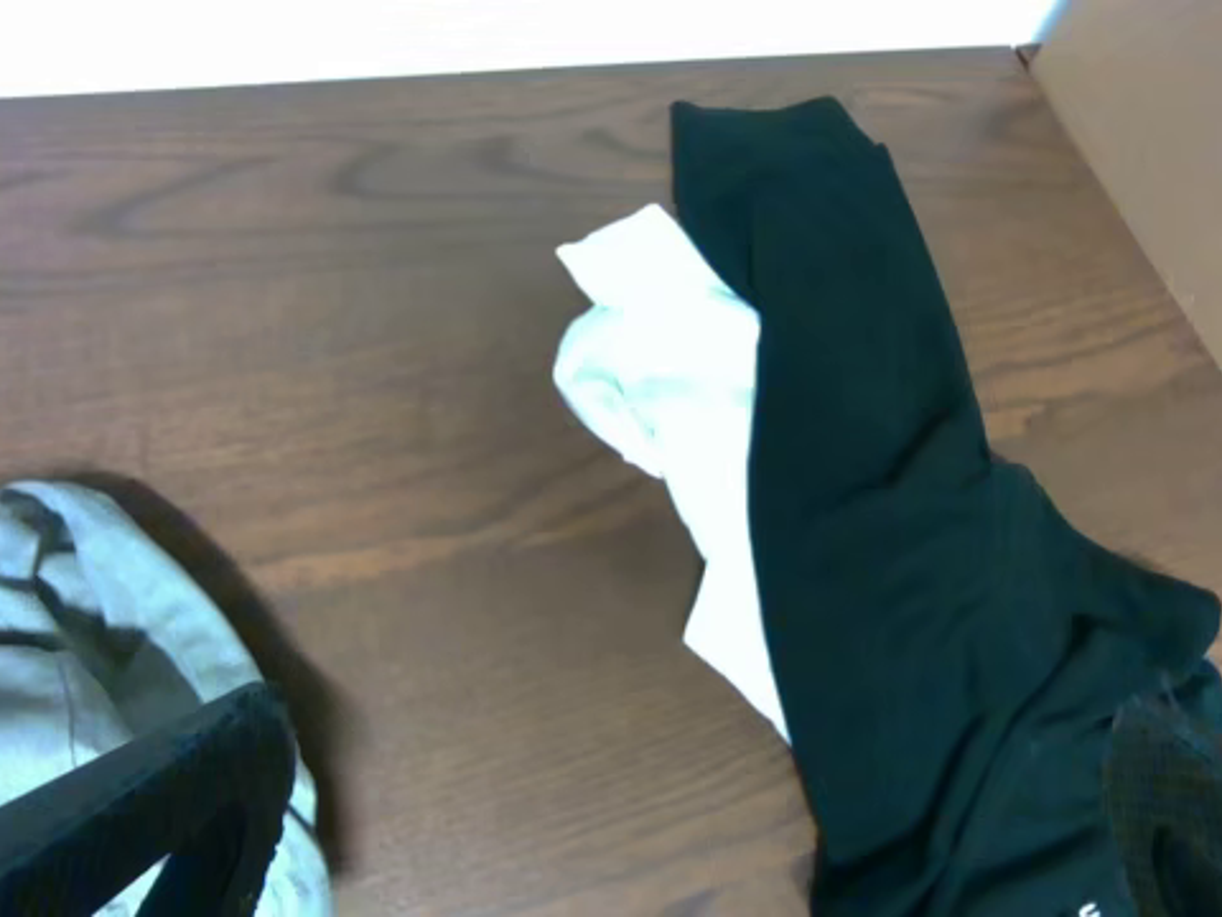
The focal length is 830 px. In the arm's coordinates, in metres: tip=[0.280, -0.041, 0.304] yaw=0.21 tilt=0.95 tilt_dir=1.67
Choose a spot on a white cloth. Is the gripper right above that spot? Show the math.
White cloth: at (658, 352)
Where the gripper would land: (586, 874)
Error right in the picture ≈ 0.020 m
Error up in the picture ≈ 0.267 m
Picture right, in the arm's axes = (cos(yaw), sin(yaw)) = (cos(0.21), sin(0.21)) = (0.978, 0.208)
Picture up, in the arm's axes = (-sin(yaw), cos(yaw)) = (-0.208, 0.978)
Move = error right × picture right + error up × picture up = 0.020 × (0.978, 0.208) + 0.267 × (-0.208, 0.978) = (-0.036, 0.265) m
New position = tip + move = (0.280, -0.041) + (-0.036, 0.265) = (0.244, 0.224) m
Distance to move = √((-0.036)² + 0.265²) = 0.267 m
Lined up (within 0.02 m)? 0.267 ≥ 0.02, so no
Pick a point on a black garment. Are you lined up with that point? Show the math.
Black garment: at (968, 632)
Where the gripper would land: (586, 874)
Error right in the picture ≈ 0.170 m
Error up in the picture ≈ 0.104 m
Picture right, in the arm's axes = (cos(yaw), sin(yaw)) = (cos(0.21), sin(0.21)) = (0.978, 0.208)
Picture up, in the arm's axes = (-sin(yaw), cos(yaw)) = (-0.208, 0.978)
Move = error right × picture right + error up × picture up = 0.170 × (0.978, 0.208) + 0.104 × (-0.208, 0.978) = (0.145, 0.137) m
New position = tip + move = (0.280, -0.041) + (0.145, 0.137) = (0.425, 0.096) m
Distance to move = √(0.145² + 0.137²) = 0.199 m
Lined up (within 0.02 m)? 0.199 ≥ 0.02, so no
